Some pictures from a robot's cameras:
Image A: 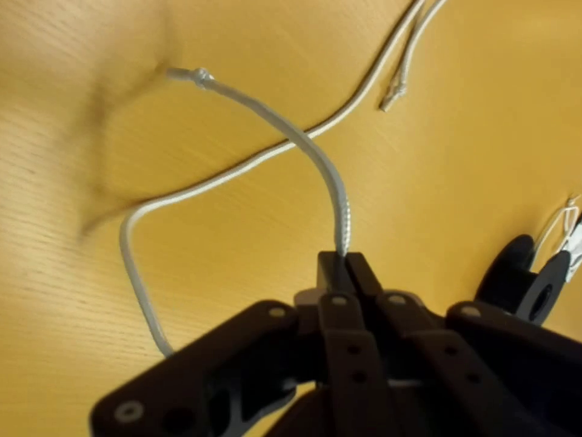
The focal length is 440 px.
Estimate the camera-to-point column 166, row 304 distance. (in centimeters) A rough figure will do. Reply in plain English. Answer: Approximately 35 cm.
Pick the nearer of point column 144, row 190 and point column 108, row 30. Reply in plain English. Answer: I'd say point column 108, row 30.
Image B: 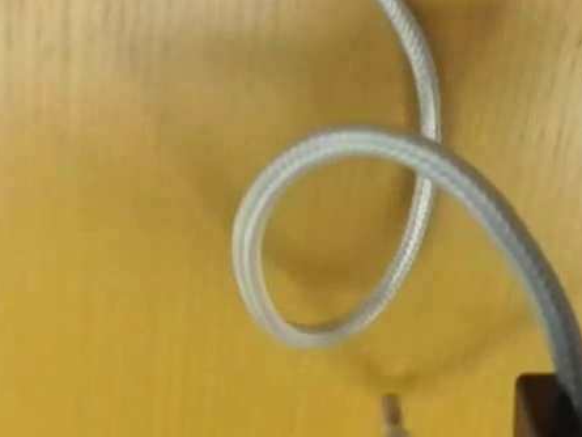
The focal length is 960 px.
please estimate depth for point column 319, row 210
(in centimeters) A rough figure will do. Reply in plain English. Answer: 30 cm from the camera.
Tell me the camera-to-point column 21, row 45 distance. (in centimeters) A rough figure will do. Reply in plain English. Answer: Roughly 29 cm from the viewpoint.
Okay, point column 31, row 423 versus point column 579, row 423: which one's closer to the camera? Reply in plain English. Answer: Point column 579, row 423.
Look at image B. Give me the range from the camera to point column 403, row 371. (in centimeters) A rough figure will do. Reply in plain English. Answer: That's 32 cm.
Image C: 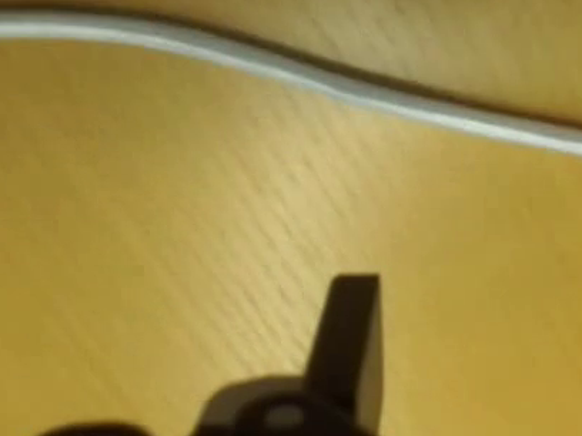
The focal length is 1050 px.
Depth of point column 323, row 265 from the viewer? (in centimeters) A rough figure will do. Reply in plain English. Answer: Looks like 28 cm.
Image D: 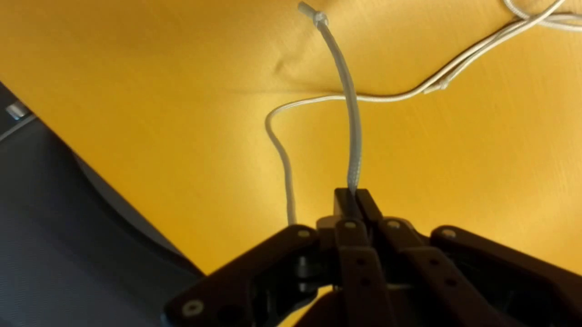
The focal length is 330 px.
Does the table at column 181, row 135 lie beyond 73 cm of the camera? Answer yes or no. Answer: no
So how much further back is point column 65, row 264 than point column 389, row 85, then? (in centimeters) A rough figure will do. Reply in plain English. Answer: Roughly 17 cm.
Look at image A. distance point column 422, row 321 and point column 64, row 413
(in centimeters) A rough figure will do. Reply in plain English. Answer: Looks like 31 cm.
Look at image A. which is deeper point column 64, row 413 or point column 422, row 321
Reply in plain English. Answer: My answer is point column 64, row 413.
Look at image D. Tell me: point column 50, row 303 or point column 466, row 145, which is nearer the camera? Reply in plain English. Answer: Point column 466, row 145, by the look of it.
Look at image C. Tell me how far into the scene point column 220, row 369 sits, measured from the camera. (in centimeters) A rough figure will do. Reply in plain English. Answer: Its depth is about 30 cm.
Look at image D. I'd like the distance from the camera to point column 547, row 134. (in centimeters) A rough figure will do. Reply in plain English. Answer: Around 45 cm.
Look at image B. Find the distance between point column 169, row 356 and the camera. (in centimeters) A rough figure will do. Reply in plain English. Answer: I'd estimate 32 cm.
